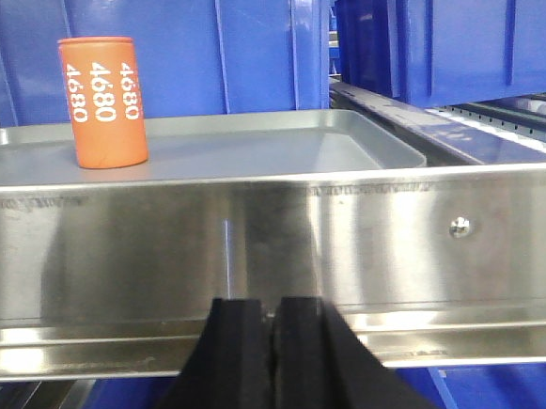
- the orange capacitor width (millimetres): 45
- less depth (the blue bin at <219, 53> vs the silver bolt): silver bolt
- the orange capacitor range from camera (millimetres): 290
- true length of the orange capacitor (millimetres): 82
